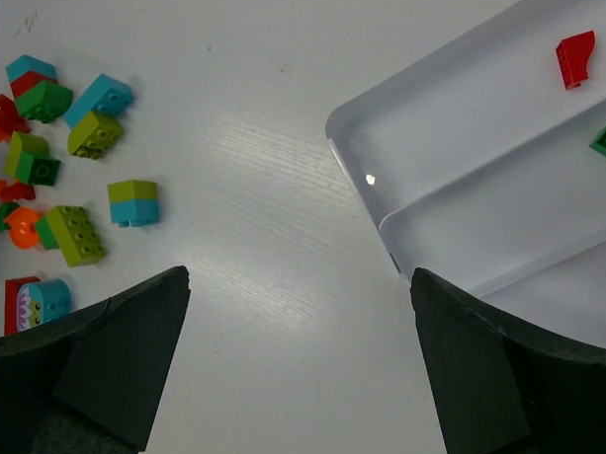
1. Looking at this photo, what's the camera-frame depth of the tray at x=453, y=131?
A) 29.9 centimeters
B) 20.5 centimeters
A) 29.9 centimeters
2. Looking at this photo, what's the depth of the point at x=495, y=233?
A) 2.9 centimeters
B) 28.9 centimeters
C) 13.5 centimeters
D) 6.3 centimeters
B) 28.9 centimeters
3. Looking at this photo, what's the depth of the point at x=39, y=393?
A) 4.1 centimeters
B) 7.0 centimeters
B) 7.0 centimeters
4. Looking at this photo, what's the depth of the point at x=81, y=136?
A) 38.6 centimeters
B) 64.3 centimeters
A) 38.6 centimeters
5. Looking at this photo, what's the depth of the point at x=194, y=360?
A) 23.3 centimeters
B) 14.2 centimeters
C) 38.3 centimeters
C) 38.3 centimeters
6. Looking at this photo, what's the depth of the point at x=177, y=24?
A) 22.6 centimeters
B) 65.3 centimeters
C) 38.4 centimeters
C) 38.4 centimeters
